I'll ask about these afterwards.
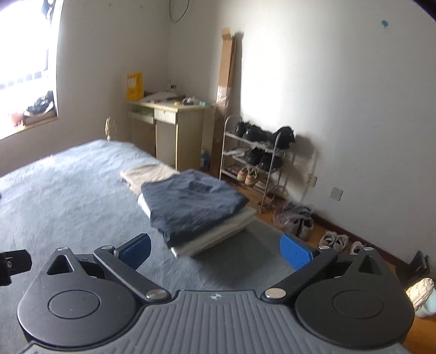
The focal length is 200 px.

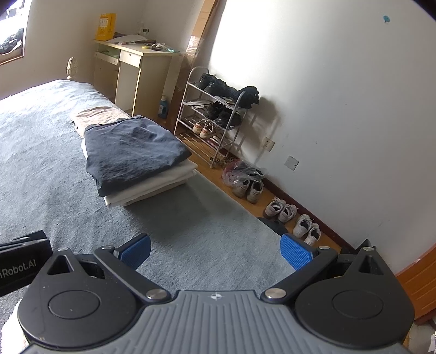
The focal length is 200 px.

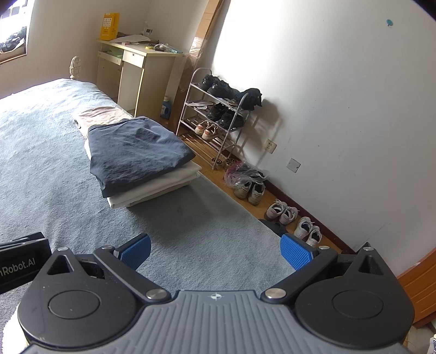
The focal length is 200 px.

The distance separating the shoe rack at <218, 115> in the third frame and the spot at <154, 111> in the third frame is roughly 0.59 m.
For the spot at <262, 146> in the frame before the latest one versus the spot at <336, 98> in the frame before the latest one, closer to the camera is the spot at <336, 98> in the frame before the latest one.
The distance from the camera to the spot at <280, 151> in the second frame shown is 1.37 m.
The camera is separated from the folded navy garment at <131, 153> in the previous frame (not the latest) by 0.47 m.
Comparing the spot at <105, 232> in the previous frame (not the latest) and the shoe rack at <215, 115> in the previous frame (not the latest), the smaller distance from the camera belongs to the spot at <105, 232> in the previous frame (not the latest).
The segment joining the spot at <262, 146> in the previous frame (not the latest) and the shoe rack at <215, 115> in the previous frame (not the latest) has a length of 0.40 m.
